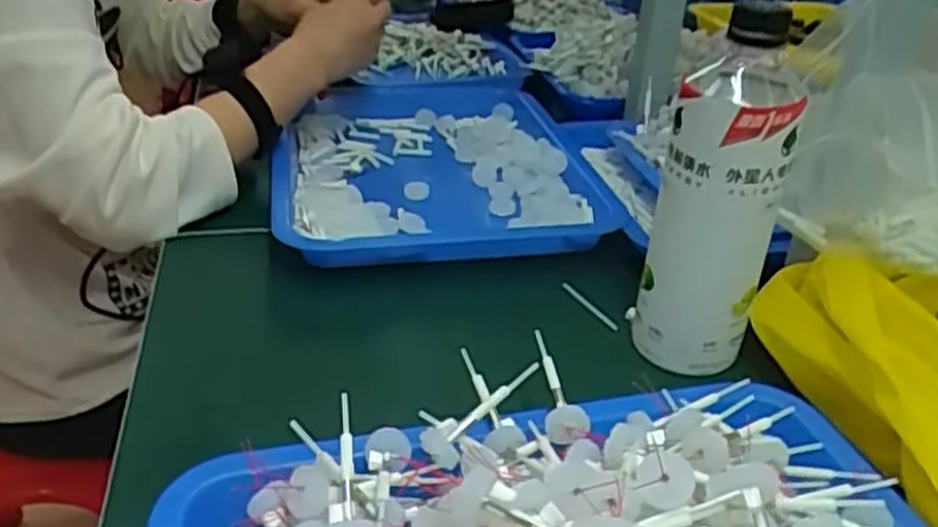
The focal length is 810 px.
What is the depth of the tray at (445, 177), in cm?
73.4
